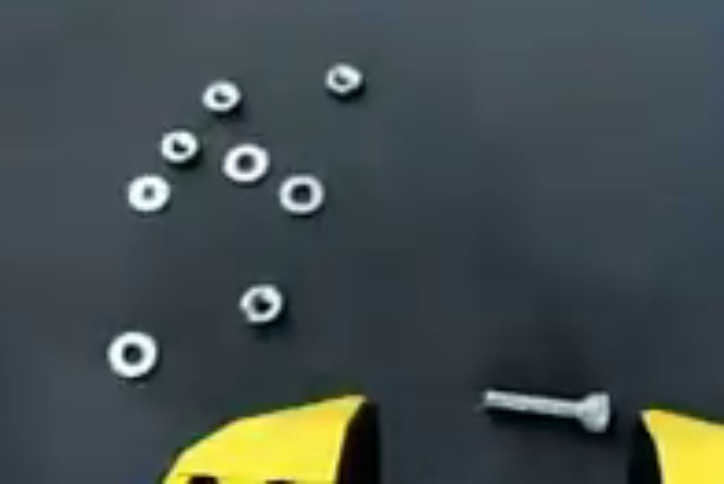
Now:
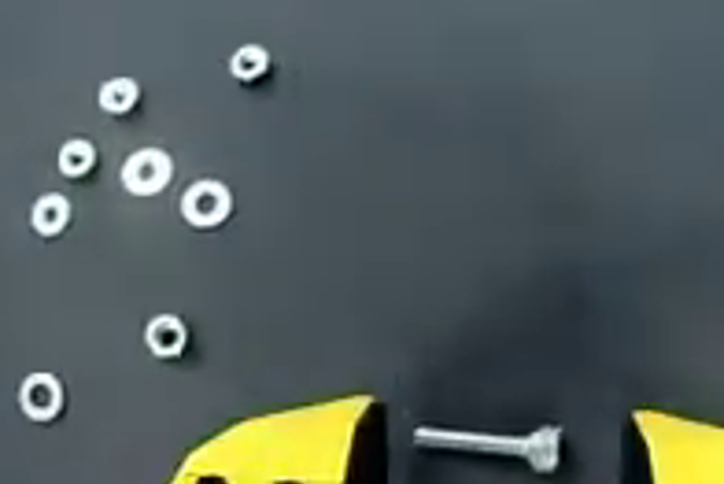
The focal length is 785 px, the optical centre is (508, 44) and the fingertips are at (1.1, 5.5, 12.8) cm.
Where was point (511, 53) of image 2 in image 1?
[563, 93]
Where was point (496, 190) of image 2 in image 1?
[551, 203]
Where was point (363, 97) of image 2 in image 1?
[441, 117]
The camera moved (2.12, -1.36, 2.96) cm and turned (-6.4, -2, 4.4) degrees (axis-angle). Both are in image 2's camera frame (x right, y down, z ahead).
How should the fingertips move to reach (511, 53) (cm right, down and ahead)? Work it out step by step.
Same point in image 1: (563, 93)
Lens distortion: small
With the camera's turn undone = (563, 93) rotated by (6.4, 2, -4.4) degrees = (591, 0)
Shift in x = 591 - 511 = 80 px
Pixels from centre = 591 - 508 = 83 px
Depth = (focal length × move right - pixels from centre × move ahead) / shift = (785 × 2.12 - 83 × 2.96) / 80 = (1664.2 - 245.68) / 80 = 1418.52 / 80 = 17.7 cm
Right of the camera = (x - centre x) × depth / focal length = (511 - 508) × 17.7 / 785 = 0.1 cm
Down from the camera = (y - centre y) × depth / focal length = (53 - 44) × 17.7 / 785 = 0.2 cm
Offset = (right, down, depth) - fingertips = (0.1, 0.2, 17.7) - (1.1, 5.5, 12.8) = (-1.0, -5.3, 4.9) cm
Would closing now pinch that exact spot? no
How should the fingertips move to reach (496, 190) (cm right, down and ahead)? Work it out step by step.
Same point in image 1: (551, 203)
Lens distortion: small
With the camera's turn undone = (551, 203) rotated by (6.4, 2, -4.4) degrees = (586, 109)
Shift in x = 586 - 496 = 90 px
Pixels from centre = 586 - 508 = 78 px
Depth = (focal length × move right - pixels from centre × move ahead) / shift = (785 × 2.12 - 78 × 2.96) / 90 = (1664.2 - 230.88) / 90 = 1433.32 / 90 = 15.9 cm
Right of the camera = (x - centre x) × depth / focal length = (496 - 508) × 15.9 / 785 = -0.2 cm
Down from the camera = (y - centre y) × depth / focal length = (190 - 44) × 15.9 / 785 = 3.0 cm
Offset = (right, down, depth) - fingertips = (-0.2, 3.0, 15.9) - (1.1, 5.5, 12.8) = (-1.3, -2.5, 3.1) cm
Would closing now pinch that exact spot? no
